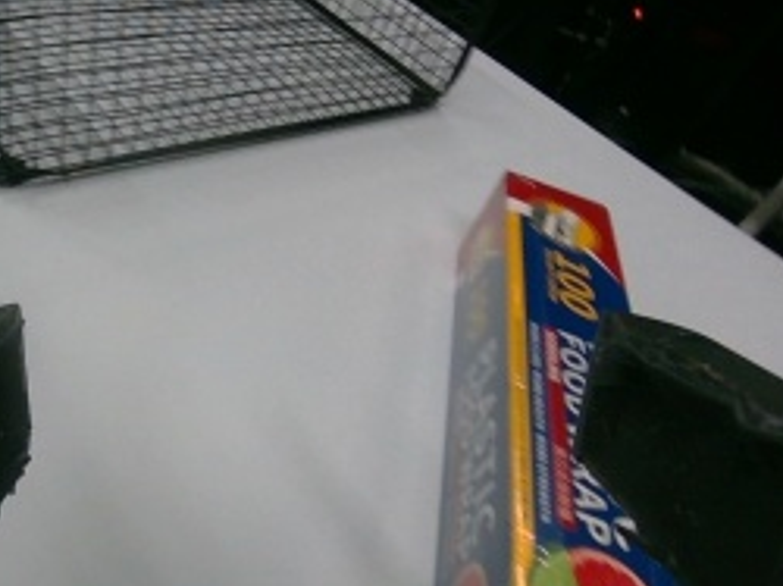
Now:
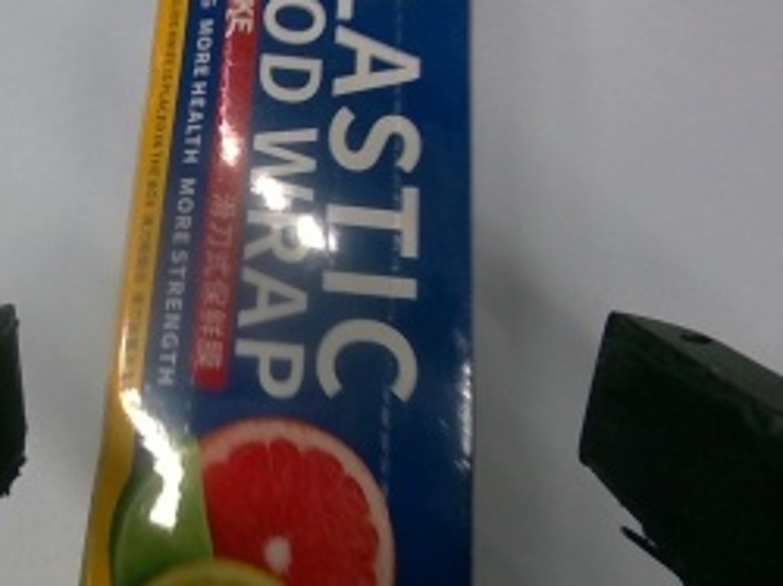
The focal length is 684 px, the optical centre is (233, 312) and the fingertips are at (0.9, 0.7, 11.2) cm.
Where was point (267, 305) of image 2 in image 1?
[588, 500]
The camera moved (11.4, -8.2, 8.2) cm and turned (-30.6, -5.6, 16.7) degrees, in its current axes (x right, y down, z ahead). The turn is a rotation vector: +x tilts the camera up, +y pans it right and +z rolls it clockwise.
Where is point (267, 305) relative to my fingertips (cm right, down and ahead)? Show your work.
Match in image 1: (588, 500)
Lens distortion: small
Without the rotation = (588, 500) rotated by (30.6, 5.6, -16.7) degrees = (682, -4)
Parallax in x = 682 - 267 = 415 px
Pixels from centre = 682 - 233 = 449 px
Depth = (focal length * move right - pixels from centre * move ahead) / parallax = (684 * 11.4 - 449 * 8.2) / 415 = (7797.6 - 3681.8) / 415 = 4115.8 / 415 = 9.9 cm
Right of the camera = (x - centre x) * depth / focal length = (267 - 233) * 9.9 / 684 = 0.5 cm
Down from the camera = (y - centre y) * depth / focal length = (305 - 312) * 9.9 / 684 = -0.1 cm
Offset = (right, down, depth) - fingertips = (0.5, -0.1, 9.9) - (0.9, 0.7, 11.2) = (-0.4, -0.8, -1.3) cm
Is that point where the fingertips would close? maybe
